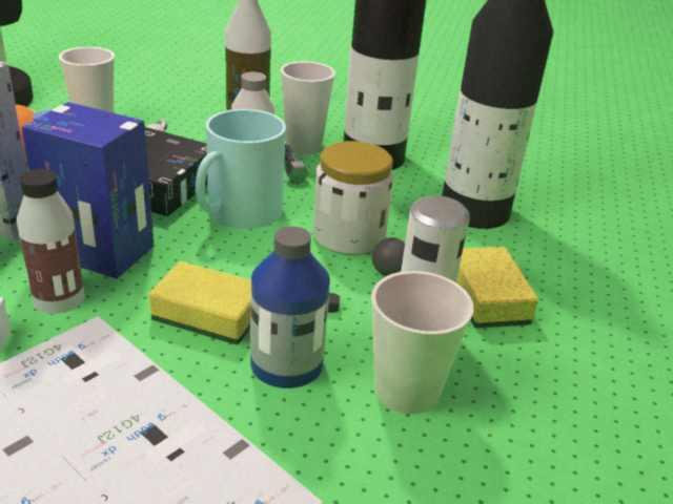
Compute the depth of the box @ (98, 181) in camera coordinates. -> About 70.4 cm from the camera.
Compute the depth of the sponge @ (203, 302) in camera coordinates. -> Around 69.1 cm.
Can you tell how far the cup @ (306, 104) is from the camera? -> The cup @ (306, 104) sits about 97.9 cm away.
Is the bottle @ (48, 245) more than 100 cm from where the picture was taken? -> No
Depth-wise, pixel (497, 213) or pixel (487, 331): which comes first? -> pixel (487, 331)
